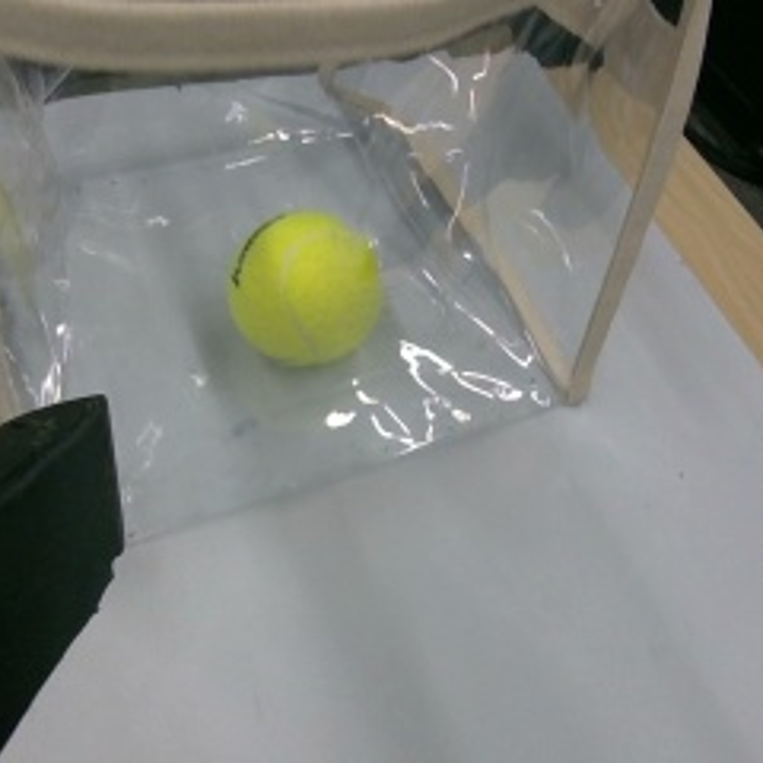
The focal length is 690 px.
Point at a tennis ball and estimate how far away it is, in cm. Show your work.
Position in the image: (303, 284)
Edges: (305, 211), (305, 364)
Apparent size = 364 - 211 = 153 px
Physical size ≈ 6.5 cm
Depth = focal length × physical size / apparent size = 690 × 6.5 / 153 = 29.3 cm
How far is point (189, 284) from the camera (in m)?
0.341
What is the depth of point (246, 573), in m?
0.271
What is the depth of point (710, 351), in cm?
37.0
